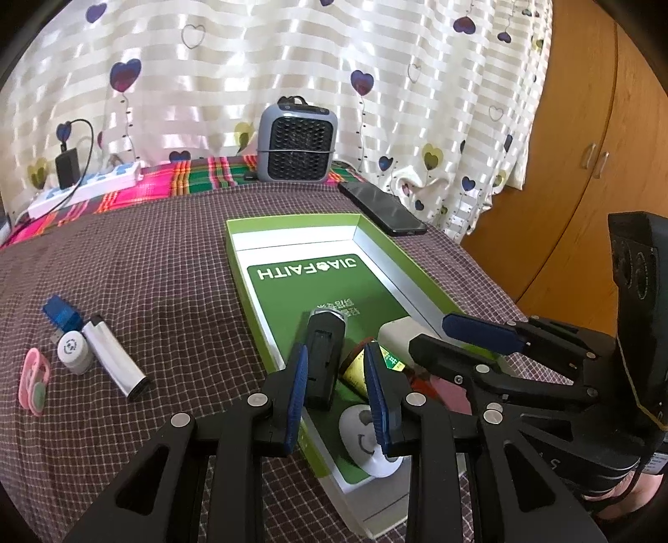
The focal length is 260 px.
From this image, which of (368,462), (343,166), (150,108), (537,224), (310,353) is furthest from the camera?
(537,224)

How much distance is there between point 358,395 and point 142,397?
0.456ft

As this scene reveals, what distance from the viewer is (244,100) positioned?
1.244ft

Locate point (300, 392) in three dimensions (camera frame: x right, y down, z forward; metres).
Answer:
(-0.013, 0.042, 0.094)

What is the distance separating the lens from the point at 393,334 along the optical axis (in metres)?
0.167

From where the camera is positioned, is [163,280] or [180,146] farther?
[180,146]

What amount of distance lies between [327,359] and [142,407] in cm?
12.1

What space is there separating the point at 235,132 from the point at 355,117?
270 millimetres

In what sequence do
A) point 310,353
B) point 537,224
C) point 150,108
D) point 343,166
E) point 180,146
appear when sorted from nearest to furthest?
point 310,353 → point 150,108 → point 180,146 → point 343,166 → point 537,224

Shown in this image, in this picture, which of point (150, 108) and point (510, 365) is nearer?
point (510, 365)

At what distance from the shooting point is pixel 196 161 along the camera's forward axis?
41.7 cm

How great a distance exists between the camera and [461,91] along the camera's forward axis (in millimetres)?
457

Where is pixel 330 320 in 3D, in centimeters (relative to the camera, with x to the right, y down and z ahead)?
(-0.2, 2.4, 16.5)

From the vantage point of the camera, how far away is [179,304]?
17.4cm

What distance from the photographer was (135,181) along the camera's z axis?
1.018ft

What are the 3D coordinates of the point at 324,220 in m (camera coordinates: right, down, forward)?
(-0.009, -0.065, 0.258)

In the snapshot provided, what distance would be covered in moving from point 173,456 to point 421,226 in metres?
0.369

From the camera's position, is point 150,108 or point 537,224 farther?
point 537,224

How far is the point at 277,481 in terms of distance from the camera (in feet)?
0.344

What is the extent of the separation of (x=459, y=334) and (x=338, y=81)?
55.4cm

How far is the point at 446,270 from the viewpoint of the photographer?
29.0cm

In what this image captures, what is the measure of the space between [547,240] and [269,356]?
36.48 inches

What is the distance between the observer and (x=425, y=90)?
474 mm
